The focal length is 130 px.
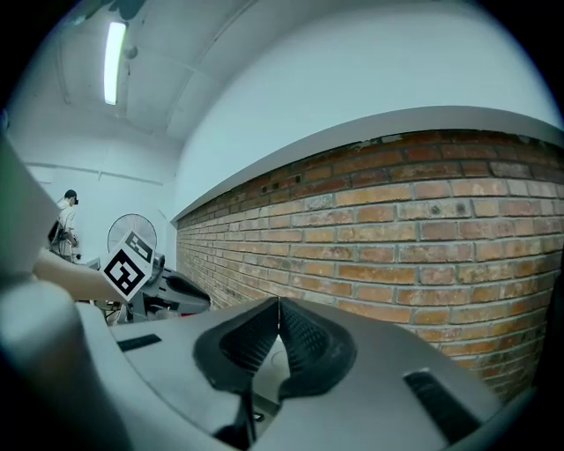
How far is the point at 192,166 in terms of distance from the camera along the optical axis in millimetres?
1151

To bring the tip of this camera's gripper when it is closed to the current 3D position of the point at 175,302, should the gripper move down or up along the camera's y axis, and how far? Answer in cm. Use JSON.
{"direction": "down", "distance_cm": 7.1}

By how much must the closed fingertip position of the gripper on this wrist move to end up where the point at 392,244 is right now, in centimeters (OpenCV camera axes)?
(31.1, -0.6, 19.8)

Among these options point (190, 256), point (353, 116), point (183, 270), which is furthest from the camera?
point (183, 270)

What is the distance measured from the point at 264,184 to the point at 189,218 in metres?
1.363

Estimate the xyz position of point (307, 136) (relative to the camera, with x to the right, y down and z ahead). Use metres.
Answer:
(0.075, -0.268, 0.341)

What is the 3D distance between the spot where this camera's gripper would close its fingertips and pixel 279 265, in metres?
0.444

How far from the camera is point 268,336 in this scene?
89 mm

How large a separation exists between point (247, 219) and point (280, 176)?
0.290 m

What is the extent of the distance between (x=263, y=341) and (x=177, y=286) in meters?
0.252

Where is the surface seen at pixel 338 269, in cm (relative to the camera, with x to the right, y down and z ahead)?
(17.9, 13.2, 39.3)

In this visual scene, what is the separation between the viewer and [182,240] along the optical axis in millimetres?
1614

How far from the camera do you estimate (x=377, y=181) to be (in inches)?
13.36

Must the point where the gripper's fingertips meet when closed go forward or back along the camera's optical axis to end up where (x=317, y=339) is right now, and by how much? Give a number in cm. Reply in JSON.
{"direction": "back", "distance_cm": 4.5}

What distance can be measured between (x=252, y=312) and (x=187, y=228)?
1.851 metres

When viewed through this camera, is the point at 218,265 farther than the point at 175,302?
Yes

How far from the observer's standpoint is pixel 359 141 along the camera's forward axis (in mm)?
335

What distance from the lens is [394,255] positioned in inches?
11.73

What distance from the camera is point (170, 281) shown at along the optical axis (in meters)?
0.207

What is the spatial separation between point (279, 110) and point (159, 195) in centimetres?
252.6

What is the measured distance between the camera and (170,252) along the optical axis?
6.147 ft

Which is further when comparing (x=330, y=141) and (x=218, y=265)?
(x=218, y=265)

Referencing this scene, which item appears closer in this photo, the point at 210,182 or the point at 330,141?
the point at 330,141

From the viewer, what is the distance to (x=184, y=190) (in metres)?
1.245

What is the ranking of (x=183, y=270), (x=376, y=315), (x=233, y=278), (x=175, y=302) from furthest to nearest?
(x=183, y=270)
(x=233, y=278)
(x=376, y=315)
(x=175, y=302)

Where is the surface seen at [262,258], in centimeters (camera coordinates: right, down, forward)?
(-9.3, 14.4, 60.5)

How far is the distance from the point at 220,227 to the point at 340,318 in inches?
37.05
